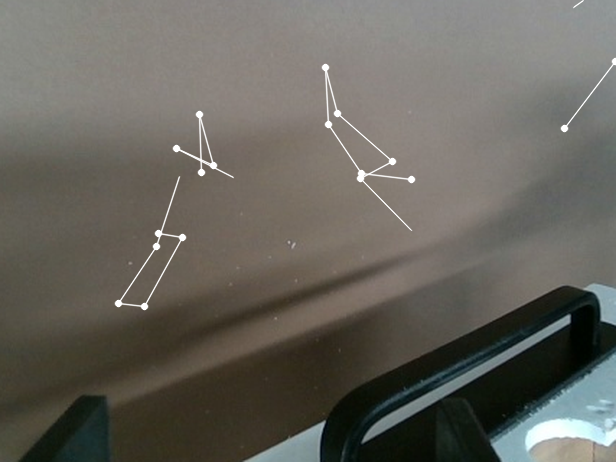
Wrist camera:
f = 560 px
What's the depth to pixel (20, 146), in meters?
I'd say 0.233 meters.
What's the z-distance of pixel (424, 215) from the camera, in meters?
I'd estimate 0.387 meters.
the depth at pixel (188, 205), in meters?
Around 0.282 meters.
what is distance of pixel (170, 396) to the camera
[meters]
Its depth is about 0.299 meters.
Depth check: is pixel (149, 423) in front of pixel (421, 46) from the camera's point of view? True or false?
true
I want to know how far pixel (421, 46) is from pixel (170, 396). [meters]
The distance is about 0.257 meters.
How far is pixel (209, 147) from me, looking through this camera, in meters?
0.284 meters, roughly.
